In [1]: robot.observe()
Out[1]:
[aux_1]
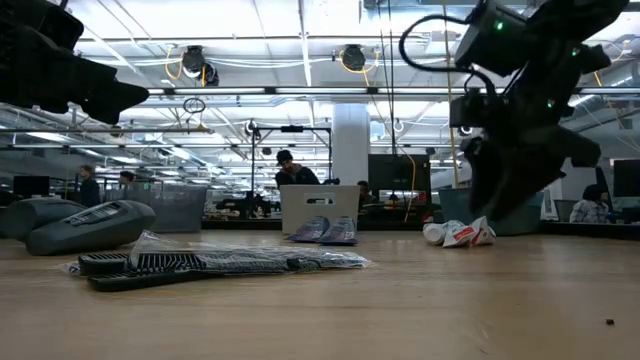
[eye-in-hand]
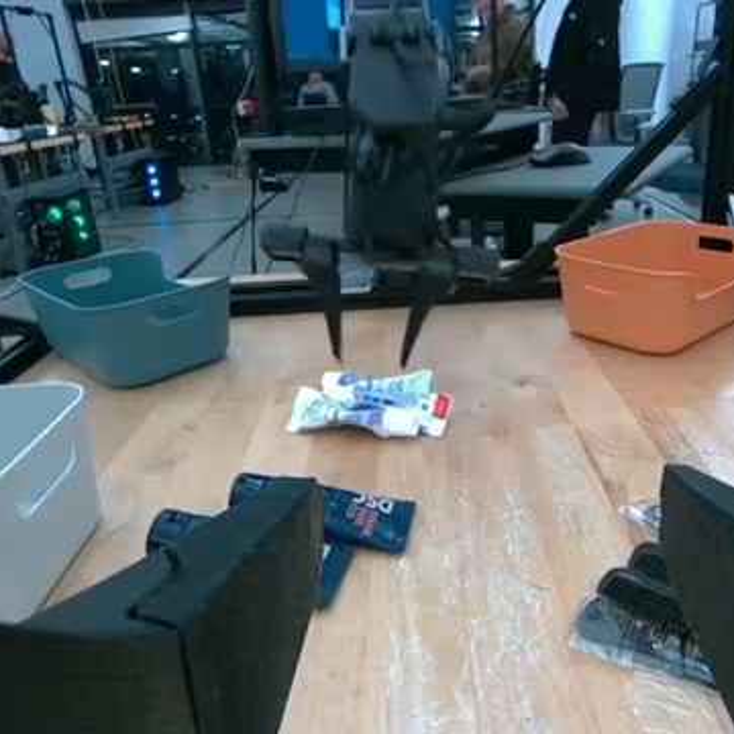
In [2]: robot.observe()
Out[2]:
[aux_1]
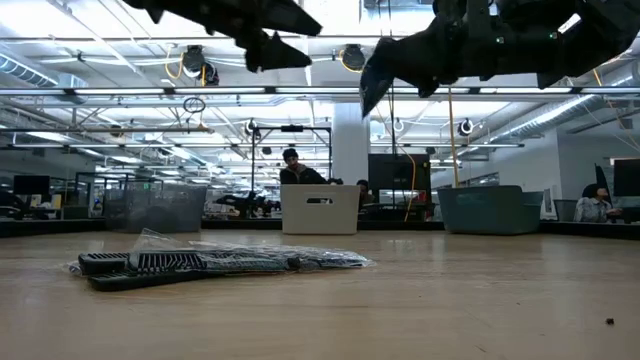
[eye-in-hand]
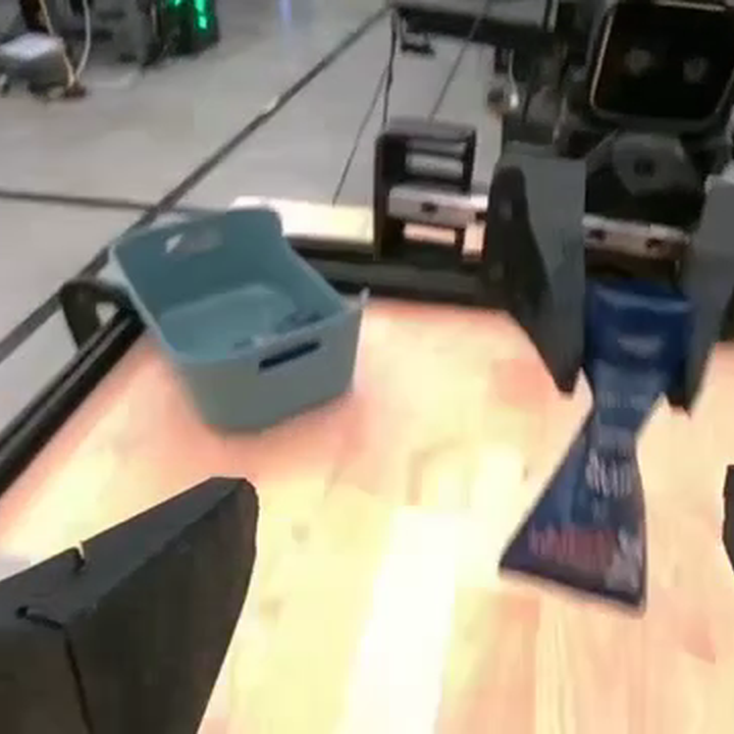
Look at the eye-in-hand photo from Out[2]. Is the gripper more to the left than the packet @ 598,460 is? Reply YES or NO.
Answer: YES
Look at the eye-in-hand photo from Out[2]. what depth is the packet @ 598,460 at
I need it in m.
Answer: That's 0.177 m.
